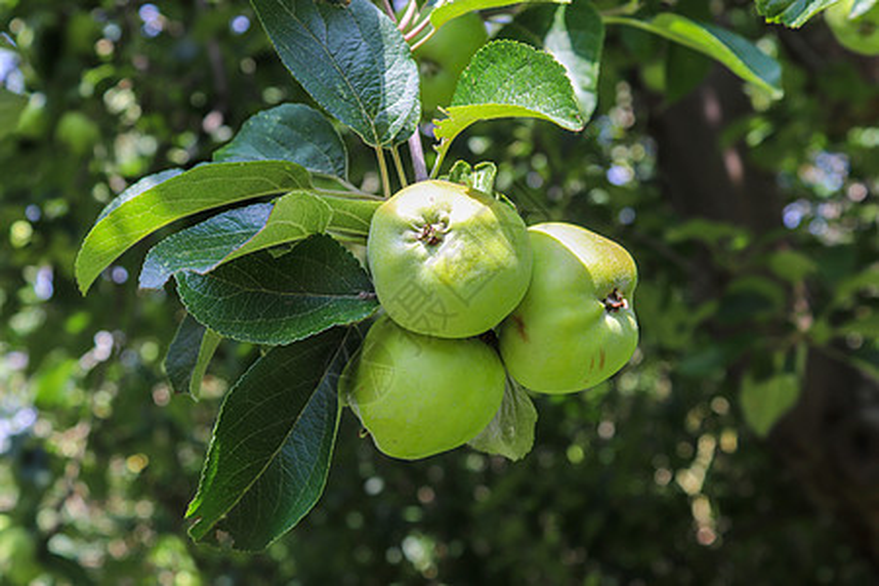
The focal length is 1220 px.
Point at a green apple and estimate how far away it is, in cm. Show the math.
Location: (571, 311)
Opposite edges: (551, 391), (592, 233)
Span in the image = sqrt((592 - 551)**2 + (391 - 233)**2) = 163 px
Actual span ~ 6.4 cm
Depth = focal length * actual span / span in the image = 1220 * 6.4 / 163 = 47.9 cm
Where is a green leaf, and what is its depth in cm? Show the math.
Location: (254, 233)
Opposite edges: (143, 264), (379, 202)
Span in the image = sqrt((379 - 143)**2 + (264 - 202)**2) = 244 px
Actual span ~ 9.3 cm
Depth = focal length * actual span / span in the image = 1220 * 9.3 / 244 = 46.5 cm
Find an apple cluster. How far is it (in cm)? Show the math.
Location: (479, 315)
Opposite edges: (342, 381), (624, 249)
Span in the image = sqrt((624 - 342)**2 + (381 - 249)**2) = 311 px
Actual span ~ 12.0 cm
Depth = focal length * actual span / span in the image = 1220 * 12.0 / 311 = 47.1 cm
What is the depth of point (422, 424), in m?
0.472
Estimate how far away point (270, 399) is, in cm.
48.9
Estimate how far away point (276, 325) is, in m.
0.471
